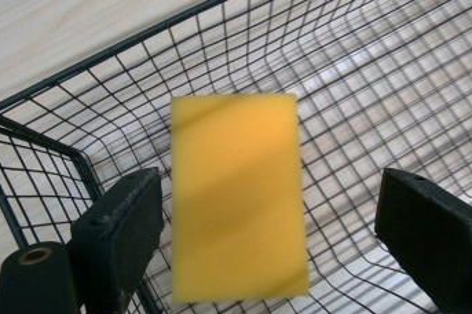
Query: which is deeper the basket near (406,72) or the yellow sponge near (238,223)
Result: The basket.
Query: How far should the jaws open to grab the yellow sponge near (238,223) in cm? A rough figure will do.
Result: 6 cm.
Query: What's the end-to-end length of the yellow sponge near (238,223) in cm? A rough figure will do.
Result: 10 cm.
